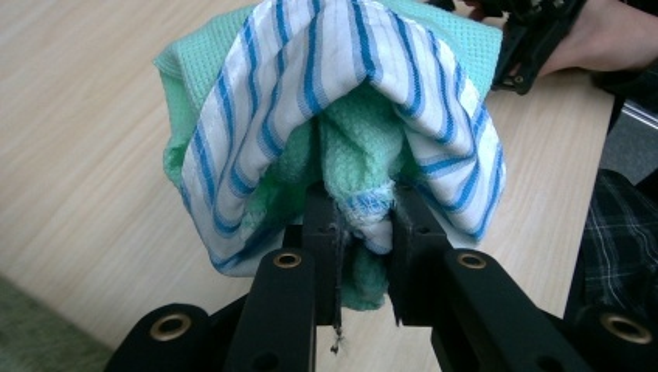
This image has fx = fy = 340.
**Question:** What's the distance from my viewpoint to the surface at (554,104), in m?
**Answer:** 0.332 metres.

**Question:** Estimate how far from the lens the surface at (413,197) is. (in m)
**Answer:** 0.093 metres.

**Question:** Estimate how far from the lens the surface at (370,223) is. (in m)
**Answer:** 0.091 metres.

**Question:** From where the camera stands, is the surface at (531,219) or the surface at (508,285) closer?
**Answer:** The surface at (508,285).

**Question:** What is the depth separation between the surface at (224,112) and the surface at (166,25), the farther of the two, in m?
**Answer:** 0.226 metres.

